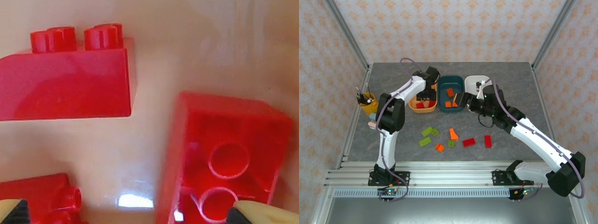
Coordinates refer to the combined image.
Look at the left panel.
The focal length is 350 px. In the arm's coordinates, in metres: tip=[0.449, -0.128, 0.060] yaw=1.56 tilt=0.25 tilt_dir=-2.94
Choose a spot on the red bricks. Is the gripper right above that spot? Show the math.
Red bricks: at (56, 85)
Where the gripper would land: (134, 156)
Error right in the image ≈ -0.020 m
Error up in the image ≈ 0.034 m
Image right, in the arm's axes = (cos(yaw), sin(yaw)) = (cos(1.56), sin(1.56)) = (0.011, 1.000)
Image up, in the arm's axes = (-sin(yaw), cos(yaw)) = (-1.000, 0.011)
Move = error right × image right + error up × image up = -0.020 × (0.011, 1.000) + 0.034 × (-1.000, 0.011) = (-0.034, -0.020) m
New position = tip + move = (0.449, -0.128) + (-0.034, -0.020) = (0.415, -0.148) m
Length of the move = √((-0.034)² + (-0.020)²) = 0.039 m
Lined up (within 0.02 m)? 0.039 ≥ 0.02, so no
